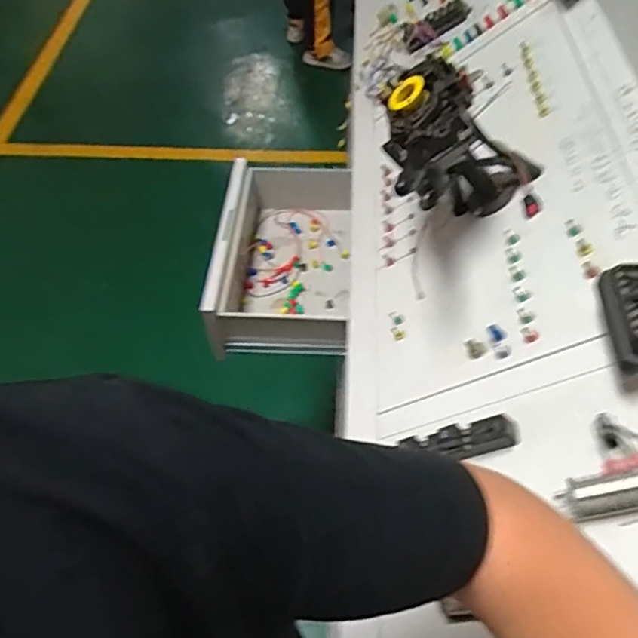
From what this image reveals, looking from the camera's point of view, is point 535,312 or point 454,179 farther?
point 454,179

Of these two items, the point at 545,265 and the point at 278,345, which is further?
the point at 278,345

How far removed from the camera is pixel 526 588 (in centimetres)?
32.5

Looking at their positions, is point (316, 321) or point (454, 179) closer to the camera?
point (454, 179)

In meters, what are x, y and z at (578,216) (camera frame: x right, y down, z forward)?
(0.307, -0.121, 0.683)

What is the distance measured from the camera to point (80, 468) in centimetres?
22.5

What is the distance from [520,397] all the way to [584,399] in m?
0.070

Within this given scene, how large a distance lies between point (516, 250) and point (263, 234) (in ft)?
2.121

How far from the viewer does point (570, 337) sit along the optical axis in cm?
61.9

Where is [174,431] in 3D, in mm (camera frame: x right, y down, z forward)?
(-66, 52, 264)

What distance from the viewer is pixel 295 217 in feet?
4.173

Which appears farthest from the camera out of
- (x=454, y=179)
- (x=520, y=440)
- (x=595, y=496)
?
(x=454, y=179)

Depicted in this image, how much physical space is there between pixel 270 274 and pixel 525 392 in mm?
658

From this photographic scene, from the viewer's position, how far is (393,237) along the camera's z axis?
3.031 feet

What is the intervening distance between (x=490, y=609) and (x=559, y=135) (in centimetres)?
64.1

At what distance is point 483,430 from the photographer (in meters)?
0.607

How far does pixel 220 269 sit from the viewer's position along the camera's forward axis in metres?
1.043

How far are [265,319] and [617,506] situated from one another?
2.040 ft

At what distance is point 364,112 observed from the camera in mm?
1231

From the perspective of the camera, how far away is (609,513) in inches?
19.60

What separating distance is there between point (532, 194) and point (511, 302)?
0.542 feet

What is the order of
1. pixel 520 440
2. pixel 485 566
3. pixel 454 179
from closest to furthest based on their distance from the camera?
pixel 485 566, pixel 520 440, pixel 454 179

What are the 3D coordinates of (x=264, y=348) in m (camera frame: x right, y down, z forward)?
(-0.098, 0.052, 1.031)
